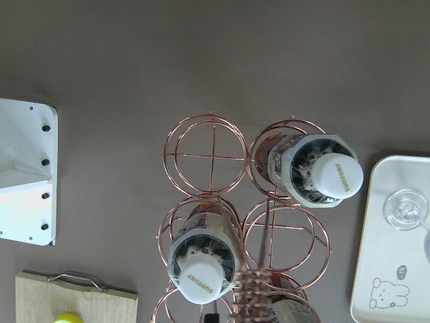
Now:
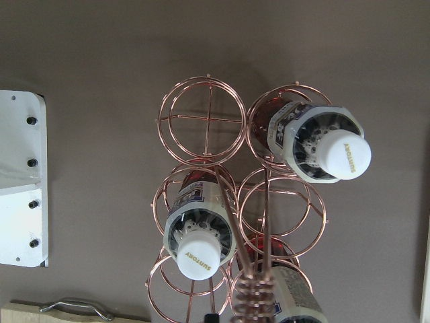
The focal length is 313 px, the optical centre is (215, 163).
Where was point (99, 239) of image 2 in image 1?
[97, 227]
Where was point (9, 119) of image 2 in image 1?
[27, 125]
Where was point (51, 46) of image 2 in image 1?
[64, 67]
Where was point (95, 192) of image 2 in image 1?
[96, 189]
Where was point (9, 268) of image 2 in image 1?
[22, 245]
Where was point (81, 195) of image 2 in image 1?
[84, 191]
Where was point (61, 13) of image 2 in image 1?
[73, 40]
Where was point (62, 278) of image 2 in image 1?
[66, 256]
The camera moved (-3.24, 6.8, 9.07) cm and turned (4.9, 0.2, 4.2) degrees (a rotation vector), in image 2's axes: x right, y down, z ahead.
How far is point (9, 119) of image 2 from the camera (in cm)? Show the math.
Match in image 1: (27, 125)
Lens distortion: small
Corrected for the turn = (27, 125) rotated by (-4.9, -0.2, -4.2) degrees = (25, 166)
Parallax in y = 166 − 119 = 47 px
Pixels from centre = 166 − 163 = 3 px
Depth = (focal length × move down − pixels from centre × move ahead) ÷ parallax = (313 × 6.8 − 3 × 9.07) ÷ 47 = (2128.4 − 27.21) ÷ 47 = 2101.19 ÷ 47 = 44.7 cm
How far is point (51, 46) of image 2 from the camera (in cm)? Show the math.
Match in image 1: (64, 67)
Lens distortion: small
Corrected for the turn = (64, 67) rotated by (-4.9, -0.2, -4.2) degrees = (60, 106)
Parallax in y = 106 − 46 = 60 px
Pixels from centre = 106 − 163 = -57 px
Depth = (focal length × move down − pixels from centre × move ahead) ÷ parallax = (313 × 6.8 − (-57) × 9.07) ÷ 60 = (2128.4 − (-516.99)) ÷ 60 = 2645.39 ÷ 60 = 44.1 cm
